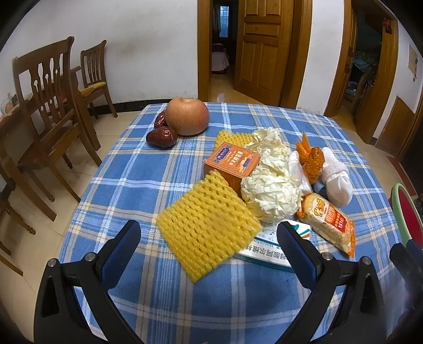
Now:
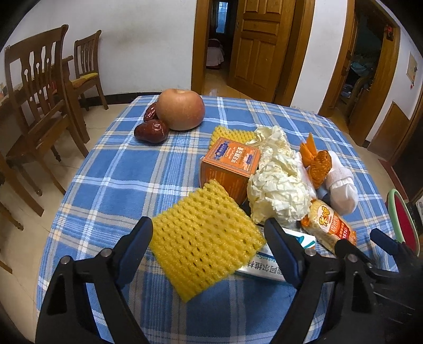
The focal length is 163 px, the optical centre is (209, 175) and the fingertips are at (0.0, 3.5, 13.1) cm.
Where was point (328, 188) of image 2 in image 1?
[324, 181]
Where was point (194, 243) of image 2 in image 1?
[198, 230]
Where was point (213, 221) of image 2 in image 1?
[214, 210]
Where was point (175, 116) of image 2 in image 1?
[182, 123]
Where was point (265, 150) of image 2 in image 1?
[264, 151]
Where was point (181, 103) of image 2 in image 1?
[187, 111]
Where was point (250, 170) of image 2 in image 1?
[245, 172]
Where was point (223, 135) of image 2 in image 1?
[226, 138]
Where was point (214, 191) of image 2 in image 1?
[214, 182]
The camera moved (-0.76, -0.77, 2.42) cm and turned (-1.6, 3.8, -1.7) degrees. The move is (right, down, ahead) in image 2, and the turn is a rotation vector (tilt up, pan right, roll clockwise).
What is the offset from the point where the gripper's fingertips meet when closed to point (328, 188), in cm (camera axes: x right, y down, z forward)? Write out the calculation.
In image 1: (324, 181)
Lens distortion: too large to triangulate
Depth ≈ 16.0 cm
Right of the camera ≈ 14.5 cm
Down from the camera ≈ 1.6 cm
Offset = (right, down, depth) - fingertips = (14.5, 1.6, 16.0) - (0.0, 3.5, 13.1) = (14.5, -1.9, 2.9) cm
If I closed now, would that point be between the fingertips? no
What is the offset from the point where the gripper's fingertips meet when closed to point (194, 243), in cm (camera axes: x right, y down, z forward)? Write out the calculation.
In image 1: (198, 230)
Lens distortion: too large to triangulate
Depth ≈ 11.5 cm
Right of the camera ≈ -1.1 cm
Down from the camera ≈ 5.1 cm
Offset = (right, down, depth) - fingertips = (-1.1, 5.1, 11.5) - (0.0, 3.5, 13.1) = (-1.1, 1.6, -1.6) cm
If I closed now, would that point be between the fingertips? maybe
